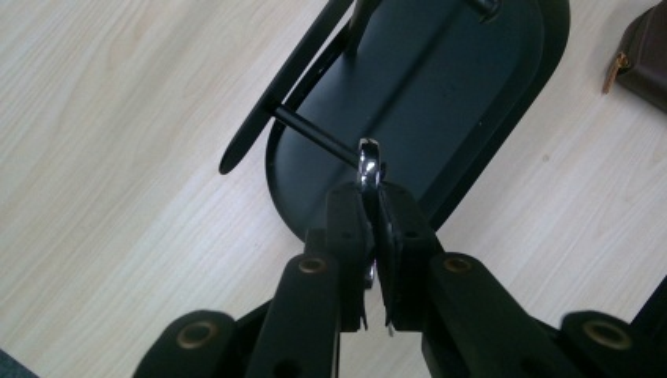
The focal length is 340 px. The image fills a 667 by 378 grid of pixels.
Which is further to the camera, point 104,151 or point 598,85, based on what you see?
point 598,85

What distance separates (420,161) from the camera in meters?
0.290

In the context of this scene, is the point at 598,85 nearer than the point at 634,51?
No

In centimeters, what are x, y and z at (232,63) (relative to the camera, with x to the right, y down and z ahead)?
(-8.3, -10.4, 28.3)

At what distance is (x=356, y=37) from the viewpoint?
0.257 metres

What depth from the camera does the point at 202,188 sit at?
0.282 meters

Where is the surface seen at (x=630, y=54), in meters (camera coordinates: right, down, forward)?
(0.245, -0.110, 0.278)

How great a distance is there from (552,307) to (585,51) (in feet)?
0.748

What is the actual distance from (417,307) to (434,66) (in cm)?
25.6

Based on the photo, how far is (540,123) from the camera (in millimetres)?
296

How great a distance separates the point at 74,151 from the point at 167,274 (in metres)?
0.126

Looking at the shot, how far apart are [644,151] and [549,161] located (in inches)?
3.45

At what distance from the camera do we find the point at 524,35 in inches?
11.55

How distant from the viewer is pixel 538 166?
296 mm

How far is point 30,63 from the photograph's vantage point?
0.276 meters

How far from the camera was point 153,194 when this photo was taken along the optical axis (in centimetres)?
28.0
